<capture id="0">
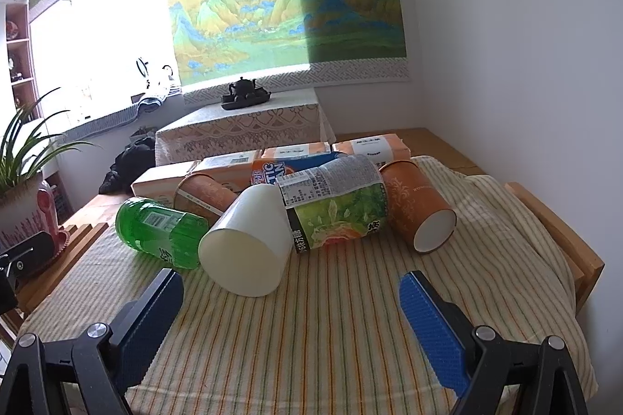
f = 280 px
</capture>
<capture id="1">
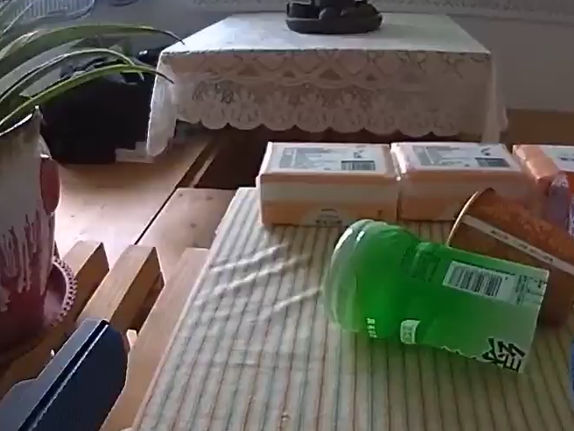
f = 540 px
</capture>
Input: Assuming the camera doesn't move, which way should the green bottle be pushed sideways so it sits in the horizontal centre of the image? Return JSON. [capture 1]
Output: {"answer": "left"}
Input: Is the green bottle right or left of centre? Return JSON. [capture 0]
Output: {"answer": "left"}
